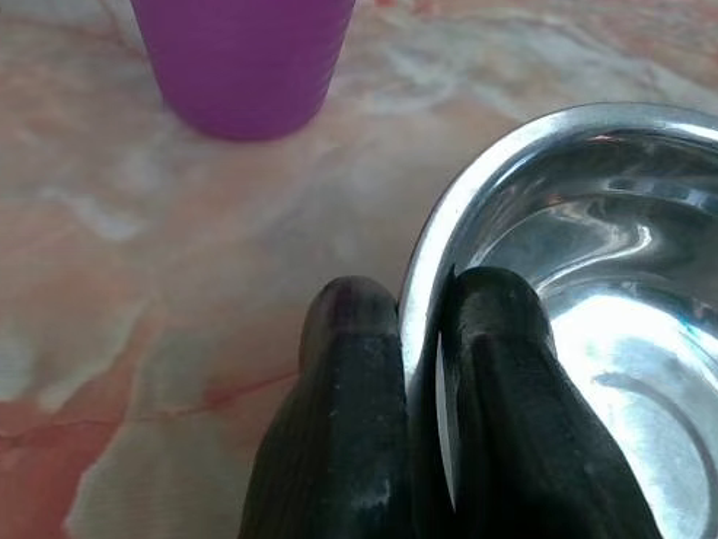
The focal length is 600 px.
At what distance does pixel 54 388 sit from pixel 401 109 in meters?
0.142

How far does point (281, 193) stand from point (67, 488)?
9.6cm

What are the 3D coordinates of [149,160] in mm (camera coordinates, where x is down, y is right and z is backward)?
(-33, -64, -180)

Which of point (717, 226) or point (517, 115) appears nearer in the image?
point (717, 226)

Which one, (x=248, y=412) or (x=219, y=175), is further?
(x=219, y=175)

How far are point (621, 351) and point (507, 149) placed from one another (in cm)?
7.1

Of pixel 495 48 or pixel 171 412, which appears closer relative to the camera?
pixel 171 412

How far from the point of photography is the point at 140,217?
0.168 meters

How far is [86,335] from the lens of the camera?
145 mm

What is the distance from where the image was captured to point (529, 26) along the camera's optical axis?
25.9 cm

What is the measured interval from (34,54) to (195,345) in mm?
126

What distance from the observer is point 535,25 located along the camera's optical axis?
26.1cm

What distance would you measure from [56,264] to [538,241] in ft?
0.410

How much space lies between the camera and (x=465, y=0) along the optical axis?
0.263 meters

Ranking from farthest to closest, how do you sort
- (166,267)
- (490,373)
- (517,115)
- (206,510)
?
1. (517,115)
2. (166,267)
3. (206,510)
4. (490,373)

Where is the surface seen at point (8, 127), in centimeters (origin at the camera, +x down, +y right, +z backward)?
(-4.3, -10.6, -18.0)

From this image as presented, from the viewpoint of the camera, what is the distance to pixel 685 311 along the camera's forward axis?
153 millimetres

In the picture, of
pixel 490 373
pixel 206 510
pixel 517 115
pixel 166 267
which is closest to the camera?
pixel 490 373

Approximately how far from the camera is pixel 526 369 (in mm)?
70

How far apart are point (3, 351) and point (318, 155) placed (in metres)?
0.104

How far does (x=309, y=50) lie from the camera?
0.536 ft

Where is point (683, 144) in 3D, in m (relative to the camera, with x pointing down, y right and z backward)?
(-0.028, 0.074, -0.129)

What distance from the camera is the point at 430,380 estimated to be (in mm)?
86
